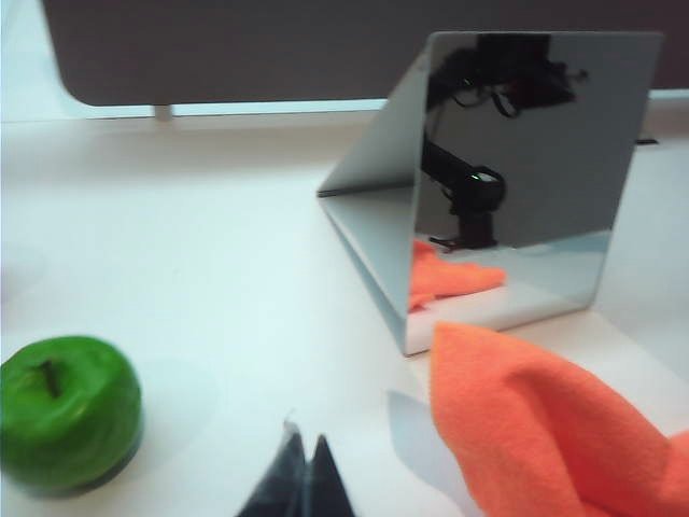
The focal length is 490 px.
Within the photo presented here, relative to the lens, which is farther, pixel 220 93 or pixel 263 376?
pixel 220 93

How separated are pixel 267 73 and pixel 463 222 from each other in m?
0.359

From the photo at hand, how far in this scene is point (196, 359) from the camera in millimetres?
361

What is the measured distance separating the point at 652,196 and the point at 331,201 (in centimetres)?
40.9

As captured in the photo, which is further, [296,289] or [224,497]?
[296,289]

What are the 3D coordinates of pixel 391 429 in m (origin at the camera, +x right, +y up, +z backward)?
(0.026, -0.118, -0.340)

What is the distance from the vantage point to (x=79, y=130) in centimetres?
55.4

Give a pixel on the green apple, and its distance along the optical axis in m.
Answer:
(67, 411), 0.251 m

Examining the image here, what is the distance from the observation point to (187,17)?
521 mm

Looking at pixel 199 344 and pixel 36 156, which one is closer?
pixel 199 344

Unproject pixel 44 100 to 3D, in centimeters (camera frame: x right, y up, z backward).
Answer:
(-37.4, 19.3, -59.3)

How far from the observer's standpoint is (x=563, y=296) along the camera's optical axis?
0.445 metres

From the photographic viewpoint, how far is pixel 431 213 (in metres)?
0.339

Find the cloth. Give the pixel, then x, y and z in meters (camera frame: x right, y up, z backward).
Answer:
(538, 419), at (0.095, -0.082, -0.251)

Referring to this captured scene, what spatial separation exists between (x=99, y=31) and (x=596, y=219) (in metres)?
0.513

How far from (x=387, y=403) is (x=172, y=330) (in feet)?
0.565

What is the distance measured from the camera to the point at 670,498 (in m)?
0.254

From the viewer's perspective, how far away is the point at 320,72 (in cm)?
61.2

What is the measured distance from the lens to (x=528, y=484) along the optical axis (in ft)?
0.791

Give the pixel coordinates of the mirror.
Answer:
(517, 172)
